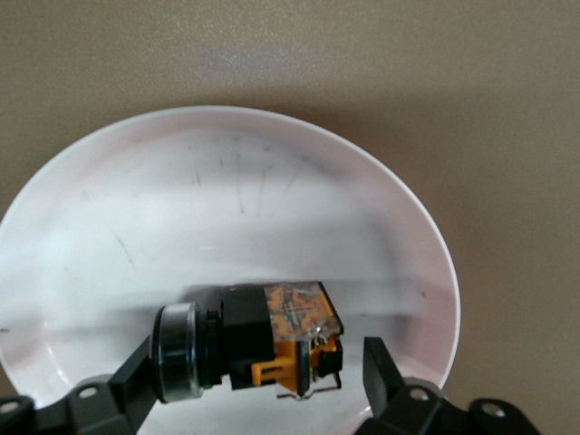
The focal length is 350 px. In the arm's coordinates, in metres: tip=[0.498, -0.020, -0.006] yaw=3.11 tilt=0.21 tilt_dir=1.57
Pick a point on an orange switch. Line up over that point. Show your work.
Orange switch: pixel (245, 349)
Spot straight below the gripper: (269, 346)
Gap right in the picture ≈ -0.006 m
Gap up in the picture ≈ 0.027 m
Picture right, in the arm's axes = (cos(yaw), sin(yaw)) = (cos(3.11), sin(3.11)) = (-1.000, 0.032)
Picture up, in the arm's axes = (-sin(yaw), cos(yaw)) = (-0.032, -1.000)
Move = gap right * picture right + gap up * picture up = -0.006 * (-1.000, 0.032) + 0.027 * (-0.032, -1.000) = (0.005, -0.027) m
Goal = tip + move = (0.498, -0.020) + (0.005, -0.027) = (0.503, -0.047) m
Distance to move = sqrt(0.005^2 + (-0.027)^2) = 0.027 m
Already lined up (within 0.02 m)? 0.027 >= 0.02, so no
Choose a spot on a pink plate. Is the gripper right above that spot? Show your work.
Pink plate: pixel (227, 199)
Spot straight below the gripper: (269, 346)
Gap right in the picture ≈ -0.014 m
Gap up in the picture ≈ 0.073 m
Picture right, in the arm's axes = (cos(yaw), sin(yaw)) = (cos(3.11), sin(3.11)) = (-1.000, 0.032)
Picture up, in the arm's axes = (-sin(yaw), cos(yaw)) = (-0.032, -1.000)
Move = gap right * picture right + gap up * picture up = -0.014 * (-1.000, 0.032) + 0.073 * (-0.032, -1.000) = (0.012, -0.073) m
Goal = tip + move = (0.498, -0.020) + (0.012, -0.073) = (0.510, -0.093) m
Distance to move = sqrt(0.012^2 + (-0.073)^2) = 0.074 m
Lined up (within 0.02 m)? 0.074 >= 0.02, so no
